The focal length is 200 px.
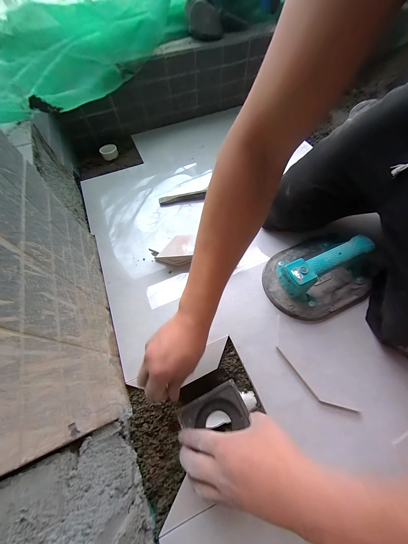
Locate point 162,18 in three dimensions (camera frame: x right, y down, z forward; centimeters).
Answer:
(-12.8, -78.4, 60.9)

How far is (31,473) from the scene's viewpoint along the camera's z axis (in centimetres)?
14.7

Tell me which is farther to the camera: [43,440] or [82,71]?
[82,71]

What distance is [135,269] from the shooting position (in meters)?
0.458

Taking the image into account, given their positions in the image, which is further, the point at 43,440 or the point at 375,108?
the point at 375,108

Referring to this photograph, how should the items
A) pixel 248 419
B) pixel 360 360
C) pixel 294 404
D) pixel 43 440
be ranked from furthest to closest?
pixel 360 360
pixel 294 404
pixel 248 419
pixel 43 440

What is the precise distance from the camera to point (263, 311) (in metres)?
0.398

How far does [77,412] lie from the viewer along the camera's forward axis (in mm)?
211

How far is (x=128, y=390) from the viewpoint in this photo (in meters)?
0.348

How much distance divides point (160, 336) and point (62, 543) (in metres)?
0.173

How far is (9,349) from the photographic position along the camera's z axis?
16.3 cm

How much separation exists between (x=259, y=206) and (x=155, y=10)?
79.2cm

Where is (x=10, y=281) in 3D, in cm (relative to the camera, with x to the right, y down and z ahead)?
(-18.8, 1.0, 19.1)

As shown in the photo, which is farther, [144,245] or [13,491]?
[144,245]

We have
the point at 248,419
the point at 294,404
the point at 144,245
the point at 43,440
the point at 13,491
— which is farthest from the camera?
the point at 144,245

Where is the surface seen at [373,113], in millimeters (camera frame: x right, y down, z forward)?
(286, -268, 333)

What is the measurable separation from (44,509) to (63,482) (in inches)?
0.98

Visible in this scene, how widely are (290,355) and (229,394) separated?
133 millimetres

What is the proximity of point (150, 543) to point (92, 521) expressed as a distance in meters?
0.127

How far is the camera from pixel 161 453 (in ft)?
1.009

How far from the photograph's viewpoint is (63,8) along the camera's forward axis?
0.516m

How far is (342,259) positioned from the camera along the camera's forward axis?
0.368 m

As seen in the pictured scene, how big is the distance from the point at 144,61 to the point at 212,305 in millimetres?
784
